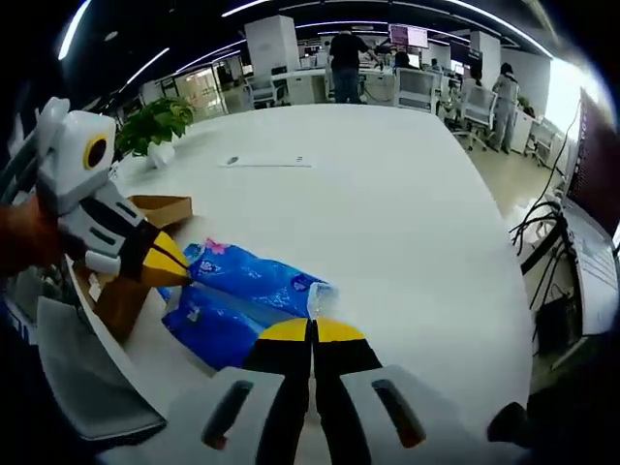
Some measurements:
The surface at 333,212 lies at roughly 0.351 metres from the camera.
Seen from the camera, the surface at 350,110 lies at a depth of 0.753 metres.
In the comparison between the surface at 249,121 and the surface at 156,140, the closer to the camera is the surface at 156,140.
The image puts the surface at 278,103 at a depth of 2.919 metres.
